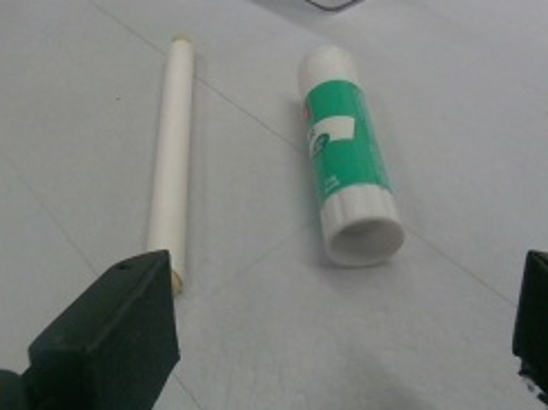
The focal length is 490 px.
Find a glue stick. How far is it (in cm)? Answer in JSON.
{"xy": [346, 154], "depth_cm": 16.0}
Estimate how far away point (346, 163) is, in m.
0.16
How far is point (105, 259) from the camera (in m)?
0.17
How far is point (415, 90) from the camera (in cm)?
22.4
